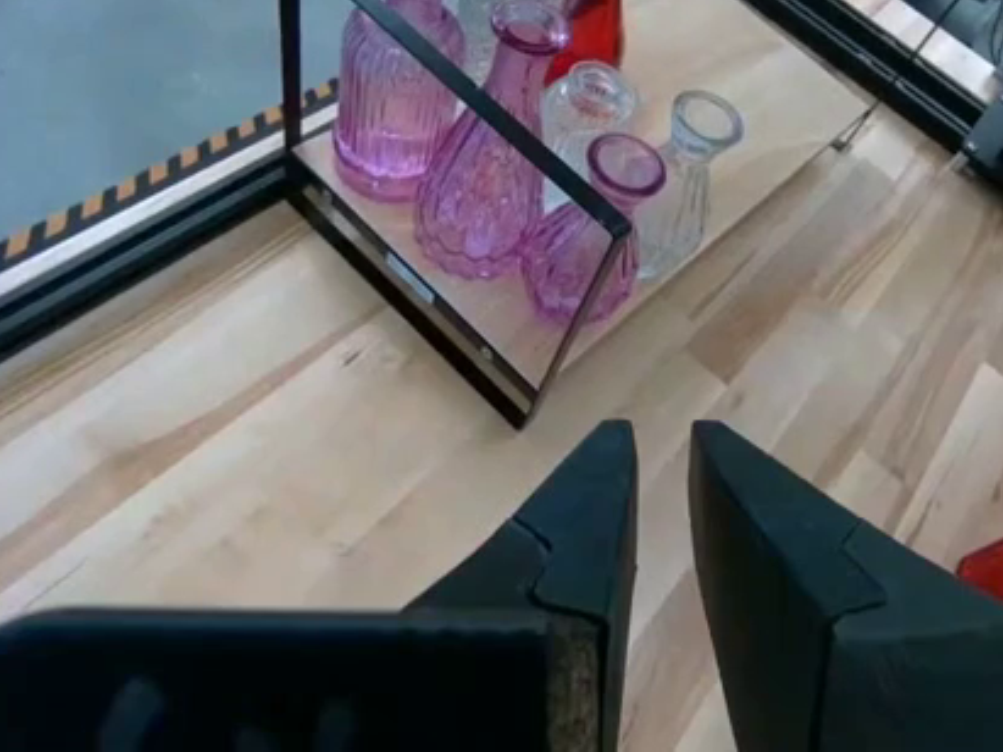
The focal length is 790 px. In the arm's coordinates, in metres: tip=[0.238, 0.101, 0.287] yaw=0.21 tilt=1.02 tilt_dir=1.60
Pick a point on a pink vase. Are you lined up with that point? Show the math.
Pink vase: at (569, 240)
Spot straight below the gripper: below the image
Gap right in the image ~ 0.026 m
Gap up in the image ~ 0.203 m
Image right, in the arm's axes = (cos(yaw), sin(yaw)) = (cos(0.21), sin(0.21)) = (0.978, 0.208)
Image up, in the arm's axes = (-sin(yaw), cos(yaw)) = (-0.208, 0.978)
Move = gap right * image right + gap up * image up = 0.026 * (0.978, 0.208) + 0.203 * (-0.208, 0.978) = (-0.017, 0.204) m
Target = tip + move = (0.238, 0.101) + (-0.017, 0.204) = (0.221, 0.305) m
Distance to move = sqrt((-0.017)**2 + 0.204**2) = 0.205 m
Lined up (within 0.02 m)? 0.205 >= 0.02, so no
